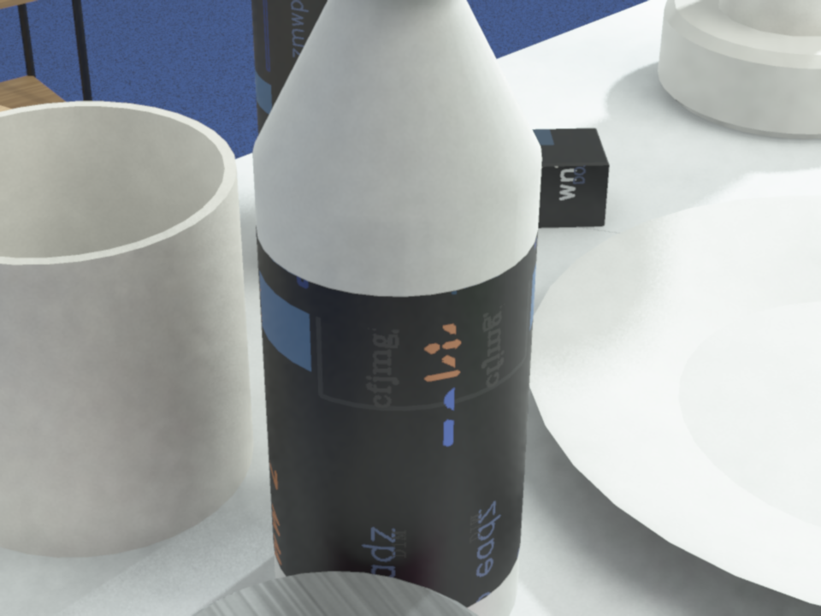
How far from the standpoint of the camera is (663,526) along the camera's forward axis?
15.14 inches

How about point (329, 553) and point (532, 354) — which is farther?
point (532, 354)

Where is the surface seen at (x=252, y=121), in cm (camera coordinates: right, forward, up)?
(-25.2, 250.5, 29.7)

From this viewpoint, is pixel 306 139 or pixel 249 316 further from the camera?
pixel 249 316

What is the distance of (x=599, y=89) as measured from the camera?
0.644 meters

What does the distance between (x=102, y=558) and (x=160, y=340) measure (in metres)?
0.064

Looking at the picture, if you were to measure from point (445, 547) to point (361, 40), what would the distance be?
11.8 centimetres

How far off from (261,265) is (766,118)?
32.2 centimetres

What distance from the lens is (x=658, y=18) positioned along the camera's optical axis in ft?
2.326

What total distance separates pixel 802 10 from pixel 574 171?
131 mm

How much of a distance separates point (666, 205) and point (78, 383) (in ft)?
0.851

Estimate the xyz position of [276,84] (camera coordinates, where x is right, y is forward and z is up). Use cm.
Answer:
(-4.1, 47.6, 6.8)

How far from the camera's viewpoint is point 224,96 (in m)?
2.587

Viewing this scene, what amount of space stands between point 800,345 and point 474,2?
8.319 feet

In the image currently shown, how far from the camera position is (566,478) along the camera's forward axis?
1.407ft

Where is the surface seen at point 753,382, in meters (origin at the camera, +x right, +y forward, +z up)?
(0.101, 0.461, -0.022)

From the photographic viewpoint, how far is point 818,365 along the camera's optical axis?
0.468 meters

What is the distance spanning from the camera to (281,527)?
36.6 cm

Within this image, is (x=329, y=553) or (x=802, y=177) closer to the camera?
(x=329, y=553)

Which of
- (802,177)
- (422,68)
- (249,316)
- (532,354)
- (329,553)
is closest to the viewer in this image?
(422,68)

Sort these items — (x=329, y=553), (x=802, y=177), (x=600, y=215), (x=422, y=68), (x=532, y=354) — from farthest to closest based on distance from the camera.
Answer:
(x=802, y=177)
(x=600, y=215)
(x=532, y=354)
(x=329, y=553)
(x=422, y=68)

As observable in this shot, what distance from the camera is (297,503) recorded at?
354mm

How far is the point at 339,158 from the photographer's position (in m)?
0.305
